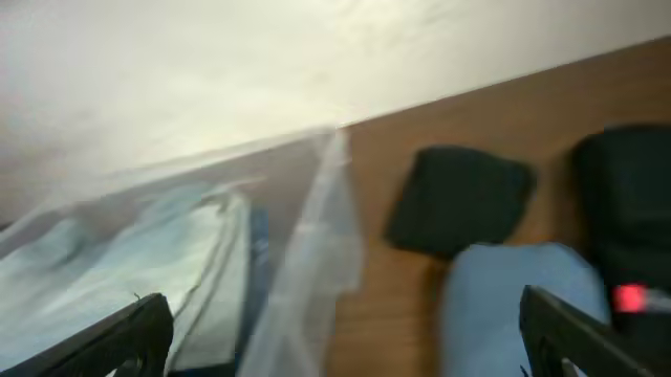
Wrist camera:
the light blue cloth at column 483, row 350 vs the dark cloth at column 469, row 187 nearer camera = The light blue cloth.
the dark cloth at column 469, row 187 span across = 0.11 m.
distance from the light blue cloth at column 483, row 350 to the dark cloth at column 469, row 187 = 0.15 m.
